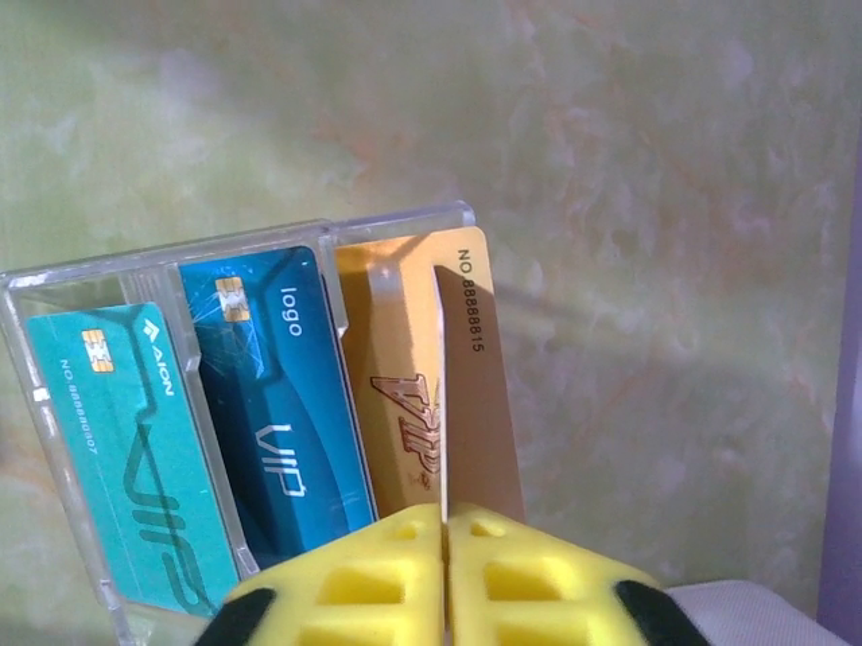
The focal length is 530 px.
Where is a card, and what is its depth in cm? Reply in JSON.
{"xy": [105, 360], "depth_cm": 12.8}
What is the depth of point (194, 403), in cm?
12.3
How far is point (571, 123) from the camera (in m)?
0.200
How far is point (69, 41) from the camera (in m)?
0.141
